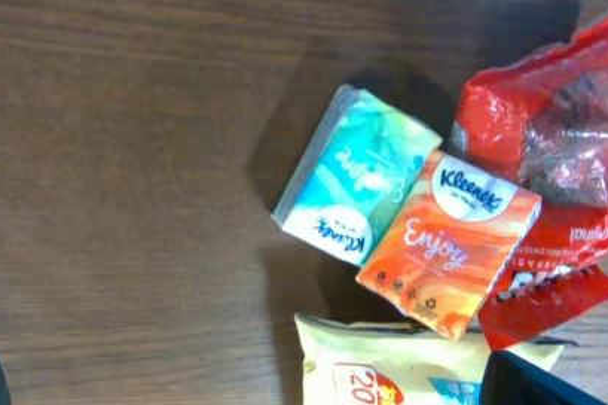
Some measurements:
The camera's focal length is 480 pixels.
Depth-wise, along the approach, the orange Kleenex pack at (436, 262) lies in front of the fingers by 11.6cm.
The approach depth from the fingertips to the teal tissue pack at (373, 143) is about 14.4cm.
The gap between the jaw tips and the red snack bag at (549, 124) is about 19.6cm.
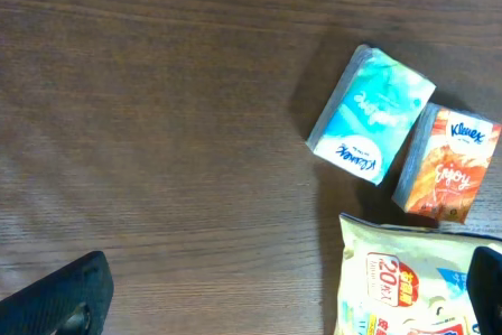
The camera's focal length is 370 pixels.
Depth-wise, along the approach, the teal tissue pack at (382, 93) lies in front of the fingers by 14.2cm.
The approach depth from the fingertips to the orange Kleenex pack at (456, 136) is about 14.3cm.
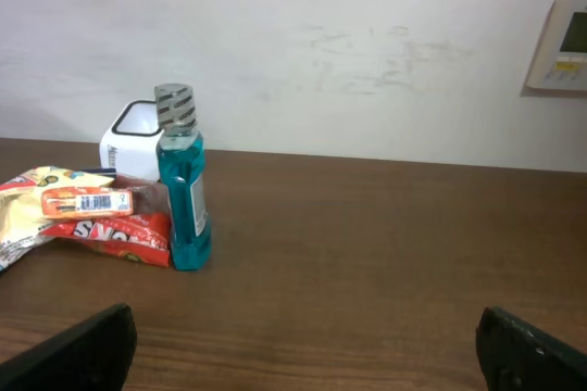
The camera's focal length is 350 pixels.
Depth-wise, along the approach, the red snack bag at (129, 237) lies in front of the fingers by 22.5cm.
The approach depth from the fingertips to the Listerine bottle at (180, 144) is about 21.9cm.
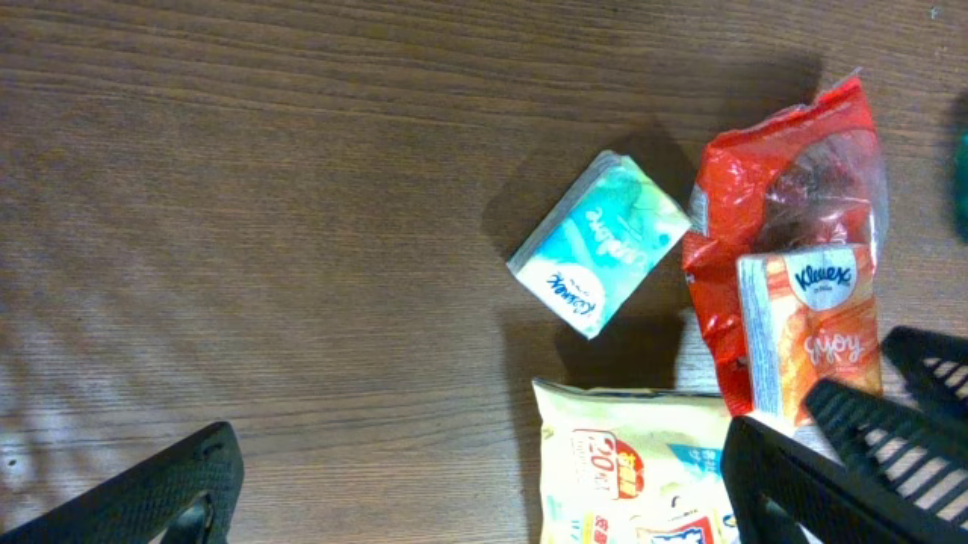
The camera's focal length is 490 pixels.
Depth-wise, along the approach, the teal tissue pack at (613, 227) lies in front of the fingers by 14.2cm.
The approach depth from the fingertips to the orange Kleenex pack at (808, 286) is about 11.3cm.
